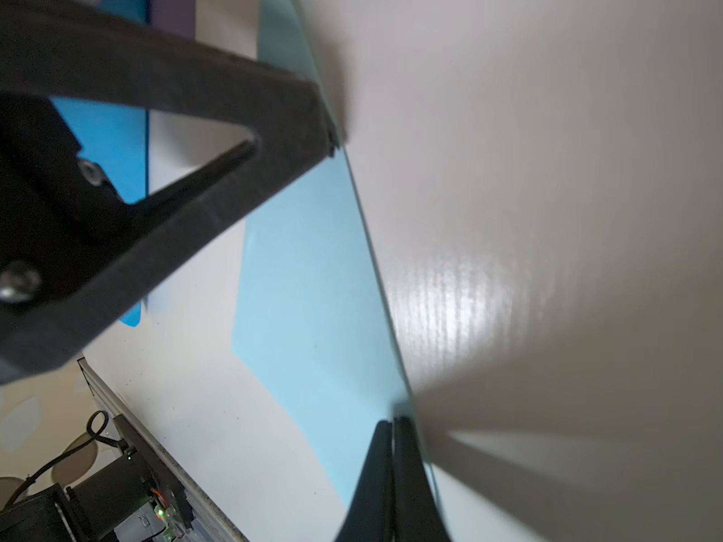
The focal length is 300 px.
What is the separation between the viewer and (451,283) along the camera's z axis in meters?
0.065

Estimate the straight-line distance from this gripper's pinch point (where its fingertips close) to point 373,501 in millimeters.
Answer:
31

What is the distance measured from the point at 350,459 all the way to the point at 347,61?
0.408 ft

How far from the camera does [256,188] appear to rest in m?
0.072

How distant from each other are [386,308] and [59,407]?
0.823 meters

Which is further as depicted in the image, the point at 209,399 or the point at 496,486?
the point at 209,399

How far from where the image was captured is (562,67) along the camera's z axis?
0.043 metres

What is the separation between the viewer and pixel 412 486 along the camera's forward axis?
6.8 cm

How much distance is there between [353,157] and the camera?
70 millimetres

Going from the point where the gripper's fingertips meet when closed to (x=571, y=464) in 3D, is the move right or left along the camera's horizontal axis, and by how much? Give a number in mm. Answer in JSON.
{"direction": "right", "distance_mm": 36}

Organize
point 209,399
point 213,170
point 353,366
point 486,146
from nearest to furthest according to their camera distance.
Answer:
point 486,146
point 213,170
point 353,366
point 209,399

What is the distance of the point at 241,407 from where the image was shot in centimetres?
17.5

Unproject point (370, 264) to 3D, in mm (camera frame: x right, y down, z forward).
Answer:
(3, -2, 78)

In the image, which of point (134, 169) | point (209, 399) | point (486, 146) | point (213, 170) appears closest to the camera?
point (486, 146)

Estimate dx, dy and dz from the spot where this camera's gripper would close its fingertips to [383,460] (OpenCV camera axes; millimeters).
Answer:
(-3, -6, -20)

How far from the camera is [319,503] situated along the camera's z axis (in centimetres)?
15.4

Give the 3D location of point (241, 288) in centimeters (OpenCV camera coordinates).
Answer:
(-4.8, 0.7, 12.9)

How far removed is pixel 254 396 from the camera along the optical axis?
0.525 ft

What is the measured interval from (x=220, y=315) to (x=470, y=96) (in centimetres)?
14.3

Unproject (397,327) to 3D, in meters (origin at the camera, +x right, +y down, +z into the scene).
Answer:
(0.010, 0.014, 0.079)

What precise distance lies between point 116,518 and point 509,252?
0.538m

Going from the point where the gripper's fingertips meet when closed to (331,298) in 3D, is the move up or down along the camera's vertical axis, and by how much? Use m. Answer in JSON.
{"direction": "up", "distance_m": 0.042}

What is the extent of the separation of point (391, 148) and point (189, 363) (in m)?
0.202

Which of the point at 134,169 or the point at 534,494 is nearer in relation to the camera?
the point at 534,494

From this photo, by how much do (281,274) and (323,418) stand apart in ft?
0.190

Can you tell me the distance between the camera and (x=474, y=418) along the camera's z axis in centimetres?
7.3

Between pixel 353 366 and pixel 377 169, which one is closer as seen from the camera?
pixel 377 169
